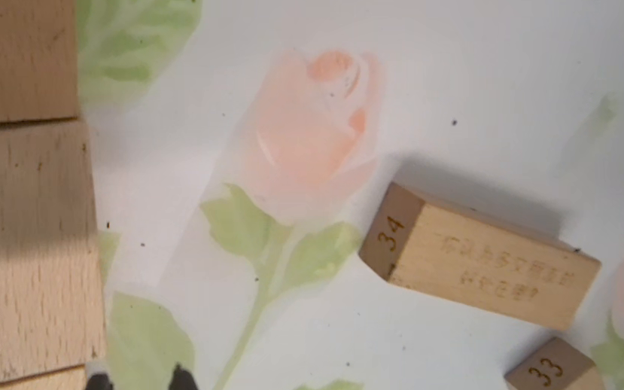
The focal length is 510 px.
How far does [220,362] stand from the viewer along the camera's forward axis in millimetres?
163

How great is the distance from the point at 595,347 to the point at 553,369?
0.102 ft

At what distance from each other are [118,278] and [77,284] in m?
0.021

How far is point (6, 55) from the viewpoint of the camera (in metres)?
0.088

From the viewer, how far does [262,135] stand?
14.1cm

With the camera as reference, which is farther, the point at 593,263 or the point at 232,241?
the point at 593,263

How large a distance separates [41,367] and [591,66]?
184mm

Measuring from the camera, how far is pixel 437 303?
19.9cm

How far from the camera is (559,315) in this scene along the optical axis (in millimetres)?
204

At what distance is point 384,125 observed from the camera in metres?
0.161

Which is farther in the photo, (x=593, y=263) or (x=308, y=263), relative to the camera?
(x=593, y=263)

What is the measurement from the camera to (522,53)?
0.176 m

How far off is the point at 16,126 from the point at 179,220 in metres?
0.053

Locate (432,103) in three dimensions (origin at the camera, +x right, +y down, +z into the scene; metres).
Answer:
(0.033, -0.026, 0.167)

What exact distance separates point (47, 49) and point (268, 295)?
98 millimetres

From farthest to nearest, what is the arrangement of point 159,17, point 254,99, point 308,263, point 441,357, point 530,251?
point 441,357 > point 530,251 > point 308,263 > point 254,99 > point 159,17

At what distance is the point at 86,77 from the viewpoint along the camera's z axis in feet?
0.363

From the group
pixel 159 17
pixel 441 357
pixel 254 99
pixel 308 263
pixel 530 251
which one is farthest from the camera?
pixel 441 357

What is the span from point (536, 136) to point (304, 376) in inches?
4.08

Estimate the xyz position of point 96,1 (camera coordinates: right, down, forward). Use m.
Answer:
(-0.049, -0.042, 0.106)

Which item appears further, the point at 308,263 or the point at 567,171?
the point at 567,171

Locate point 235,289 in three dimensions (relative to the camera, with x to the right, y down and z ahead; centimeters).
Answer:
(-2.4, 2.6, 15.6)

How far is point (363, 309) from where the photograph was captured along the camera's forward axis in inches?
7.23
